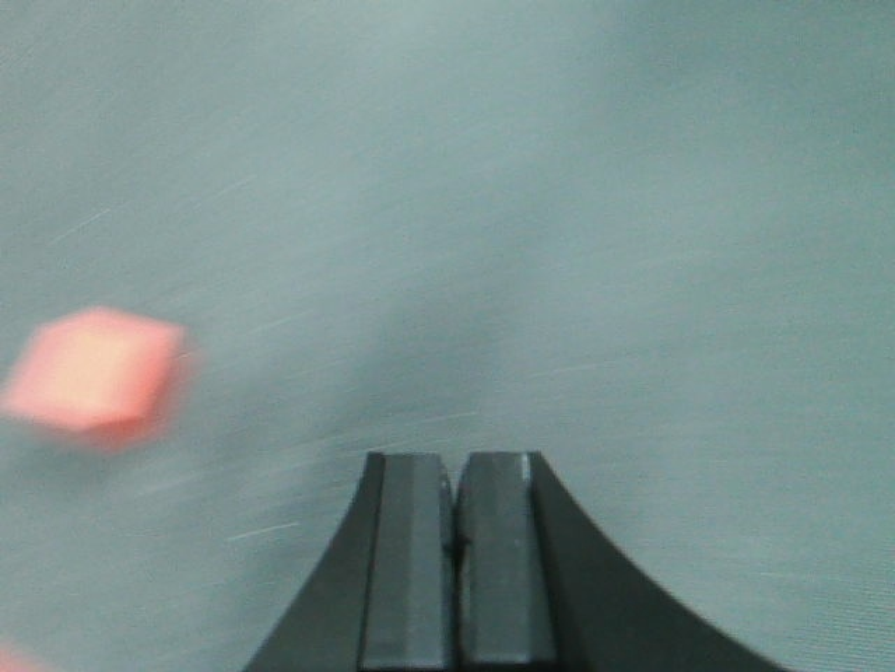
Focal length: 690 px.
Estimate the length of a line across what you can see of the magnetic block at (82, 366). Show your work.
True size ≈ 6.6 cm
Edge pixels: (28, 347), (170, 399)
Size in pixels = sqrt((170 - 28)^2 + (399 - 347)^2) = 151 px
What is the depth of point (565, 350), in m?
0.32
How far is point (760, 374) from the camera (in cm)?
32.2
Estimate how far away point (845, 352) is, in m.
0.33
